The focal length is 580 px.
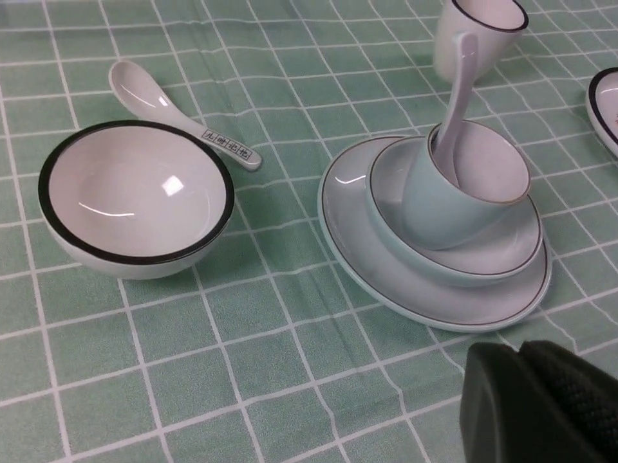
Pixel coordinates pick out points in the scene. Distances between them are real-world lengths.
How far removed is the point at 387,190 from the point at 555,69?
340 mm

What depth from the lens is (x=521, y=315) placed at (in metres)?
0.41

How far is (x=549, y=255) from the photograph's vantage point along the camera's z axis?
1.477ft

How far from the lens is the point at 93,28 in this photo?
497 millimetres

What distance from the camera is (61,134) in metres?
0.42

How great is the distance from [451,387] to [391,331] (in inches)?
2.03

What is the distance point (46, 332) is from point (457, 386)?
25.7 cm

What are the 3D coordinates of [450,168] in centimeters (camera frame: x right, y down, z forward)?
(9.6, -4.3, 39.9)

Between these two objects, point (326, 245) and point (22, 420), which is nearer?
point (22, 420)

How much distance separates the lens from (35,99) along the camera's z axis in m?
0.44

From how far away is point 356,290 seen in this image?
407 millimetres

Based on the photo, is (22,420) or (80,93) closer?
(22,420)

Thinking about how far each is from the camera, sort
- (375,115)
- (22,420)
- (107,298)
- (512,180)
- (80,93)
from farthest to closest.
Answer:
(375,115), (80,93), (512,180), (107,298), (22,420)

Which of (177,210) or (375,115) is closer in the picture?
(177,210)

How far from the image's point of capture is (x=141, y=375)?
1.091ft

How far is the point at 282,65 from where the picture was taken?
0.54m

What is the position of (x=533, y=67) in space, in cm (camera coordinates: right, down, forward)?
(24.4, -17.8, 64.6)

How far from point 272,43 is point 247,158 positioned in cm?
16.0

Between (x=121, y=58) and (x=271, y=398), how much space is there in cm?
31.3

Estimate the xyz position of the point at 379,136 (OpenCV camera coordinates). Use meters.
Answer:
(0.062, -0.083, 0.512)

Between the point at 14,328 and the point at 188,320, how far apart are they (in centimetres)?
9.9

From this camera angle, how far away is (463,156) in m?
0.40

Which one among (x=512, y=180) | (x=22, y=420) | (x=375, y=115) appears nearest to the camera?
(x=22, y=420)
